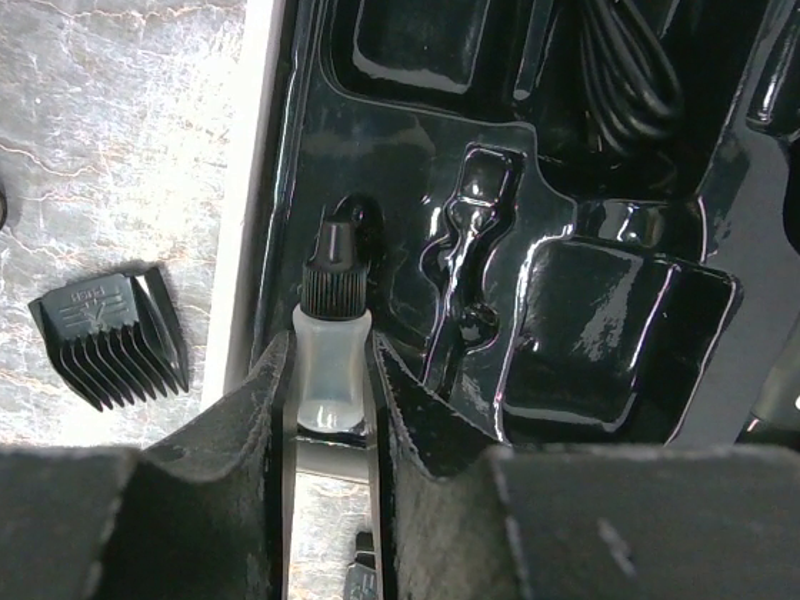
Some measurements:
### Looking through the camera, how would the black comb guard seen at 109,329 have to move, left/right, up/down and forward/back, to end up at the small bottle seen at 332,319? Use mm. Use signs: + is left and down and forward.
[-82, -10, -66]

### Is the black comb guard broader than 30 mm?
Yes

### Is a gripper opening of 33 mm too small to fit around the small bottle?
No

